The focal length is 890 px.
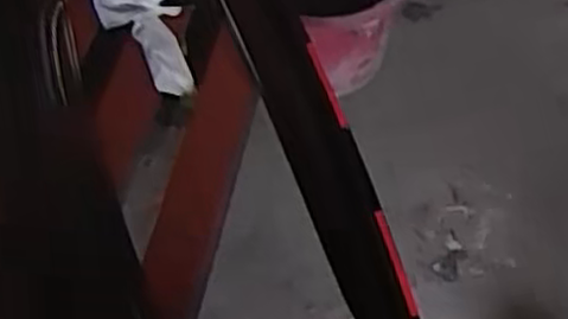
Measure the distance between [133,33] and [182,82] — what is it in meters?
0.071

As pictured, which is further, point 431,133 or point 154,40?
point 431,133

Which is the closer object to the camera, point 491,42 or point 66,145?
point 66,145

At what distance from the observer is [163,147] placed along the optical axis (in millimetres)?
1405

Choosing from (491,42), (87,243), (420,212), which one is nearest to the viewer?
(87,243)

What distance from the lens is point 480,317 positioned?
1269 millimetres

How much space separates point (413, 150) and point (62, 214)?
117.1 cm

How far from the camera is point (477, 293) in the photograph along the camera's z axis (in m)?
1.315

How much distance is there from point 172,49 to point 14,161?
0.213 meters

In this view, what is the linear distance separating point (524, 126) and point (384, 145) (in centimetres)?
30.2

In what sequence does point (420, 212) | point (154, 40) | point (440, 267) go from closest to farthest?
point (154, 40)
point (440, 267)
point (420, 212)

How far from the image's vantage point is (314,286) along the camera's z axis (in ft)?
4.200

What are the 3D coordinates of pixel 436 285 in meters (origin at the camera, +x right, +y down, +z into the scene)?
(0.230, 0.189, 1.330)

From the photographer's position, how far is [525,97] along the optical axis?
1.756 m

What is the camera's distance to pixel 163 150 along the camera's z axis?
55.30 inches

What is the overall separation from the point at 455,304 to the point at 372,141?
2.160 feet

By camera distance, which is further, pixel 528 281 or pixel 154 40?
pixel 528 281

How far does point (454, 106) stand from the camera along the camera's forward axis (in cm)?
182.2

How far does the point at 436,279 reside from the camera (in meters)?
1.341

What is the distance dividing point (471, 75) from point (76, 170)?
1138 mm

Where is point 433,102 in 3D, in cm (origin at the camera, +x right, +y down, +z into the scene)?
(31.4, -11.9, 184.9)

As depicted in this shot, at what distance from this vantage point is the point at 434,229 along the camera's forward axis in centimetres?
145.1

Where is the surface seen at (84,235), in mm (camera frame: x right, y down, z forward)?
(-177, 68, 800)
